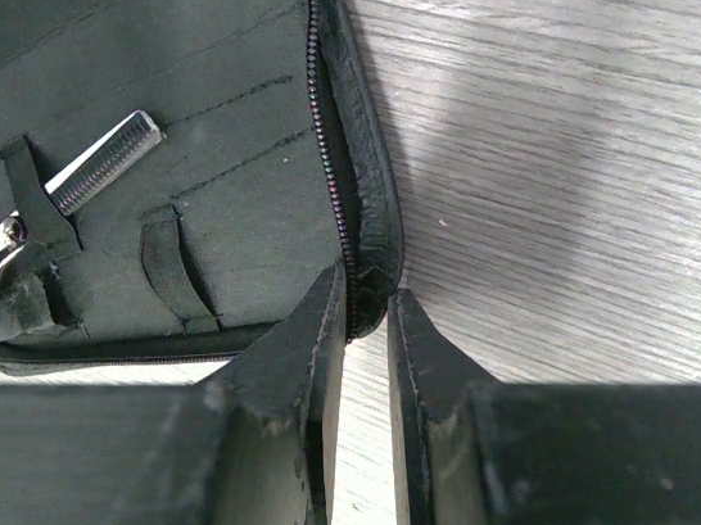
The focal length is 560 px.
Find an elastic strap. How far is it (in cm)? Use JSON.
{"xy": [159, 241], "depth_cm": 17.6}
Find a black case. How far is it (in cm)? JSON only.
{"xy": [87, 23], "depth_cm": 16.0}
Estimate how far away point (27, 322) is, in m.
0.203
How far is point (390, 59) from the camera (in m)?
0.135
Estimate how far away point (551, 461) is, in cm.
3.1
